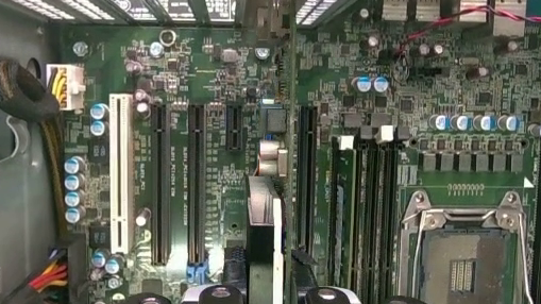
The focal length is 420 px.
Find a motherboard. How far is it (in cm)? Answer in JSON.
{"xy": [409, 157], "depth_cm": 24.0}
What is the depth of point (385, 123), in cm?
23.7
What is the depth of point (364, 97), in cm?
23.7
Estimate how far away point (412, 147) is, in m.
0.24
